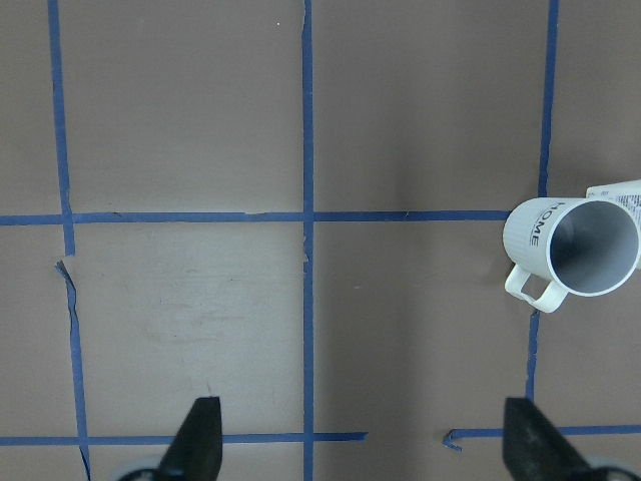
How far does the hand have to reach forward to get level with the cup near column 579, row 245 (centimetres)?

30.3

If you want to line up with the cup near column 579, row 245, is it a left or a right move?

right

